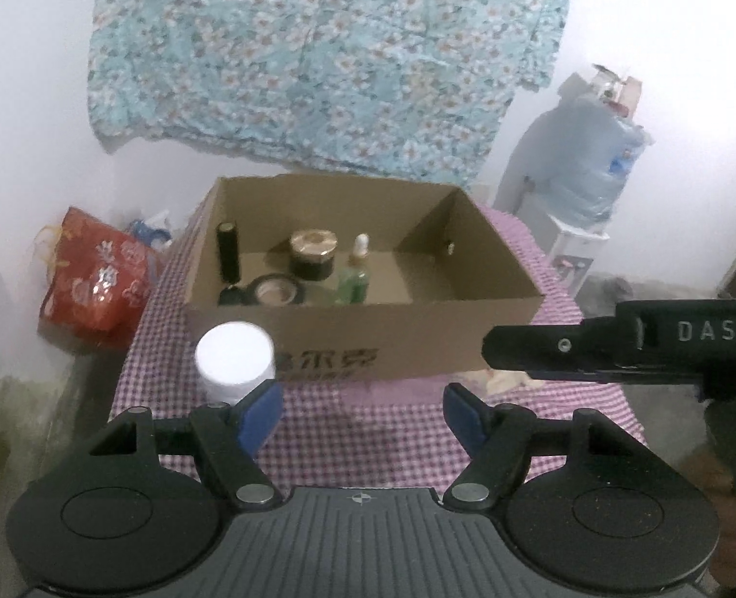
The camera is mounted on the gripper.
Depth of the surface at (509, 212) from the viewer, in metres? 1.162 metres
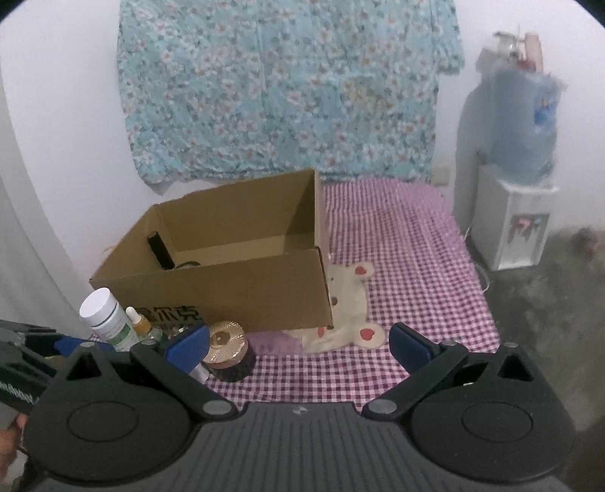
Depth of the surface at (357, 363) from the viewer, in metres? 0.257 metres
